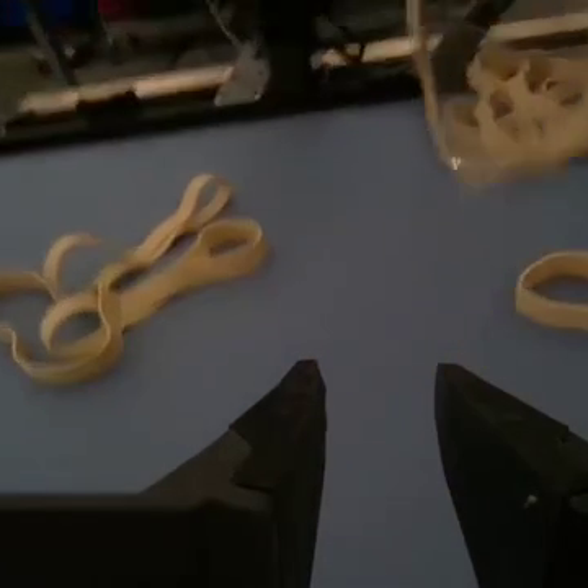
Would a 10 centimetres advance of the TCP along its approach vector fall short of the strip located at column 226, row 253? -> Yes
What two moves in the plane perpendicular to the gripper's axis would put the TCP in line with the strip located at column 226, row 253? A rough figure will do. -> Move the gripper 8 centimetres to the left and 3 centimetres down.
